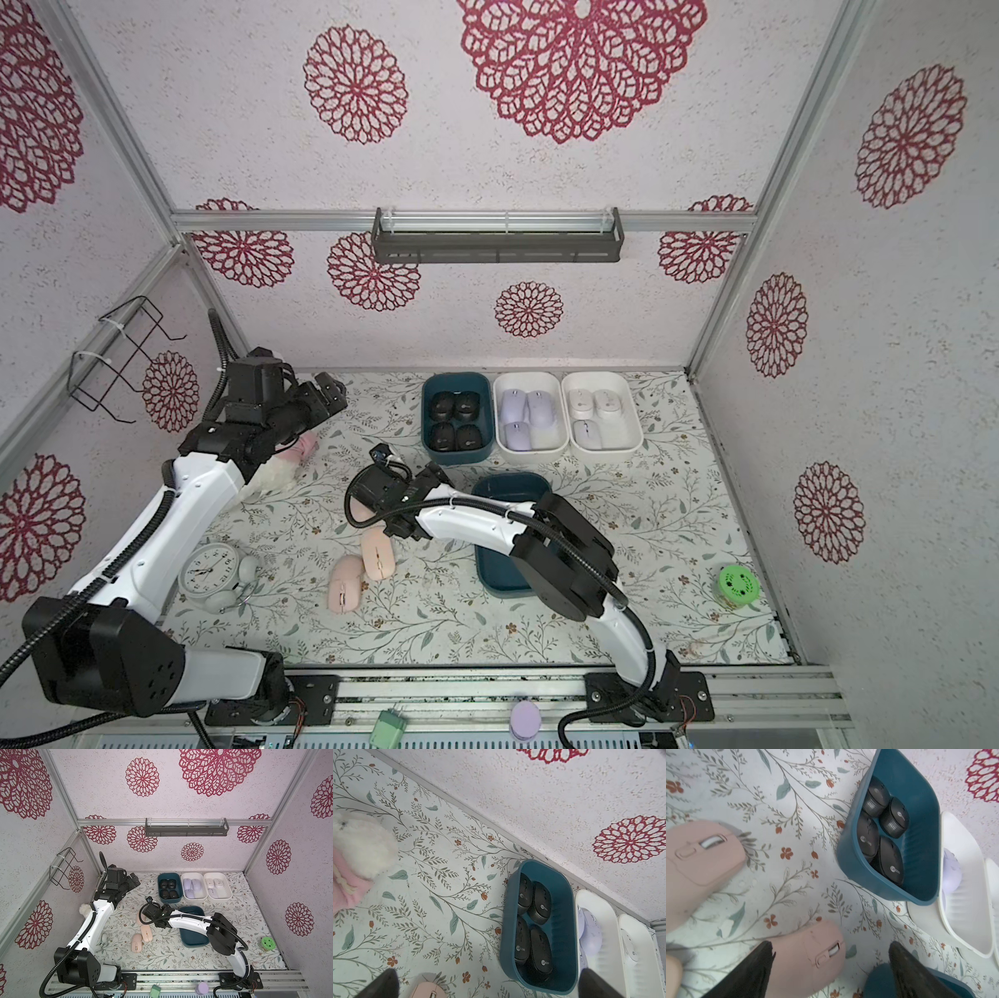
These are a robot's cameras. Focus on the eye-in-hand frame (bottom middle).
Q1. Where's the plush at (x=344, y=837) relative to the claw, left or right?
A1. left

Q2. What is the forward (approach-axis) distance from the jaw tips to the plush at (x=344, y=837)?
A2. 15.9 centimeters

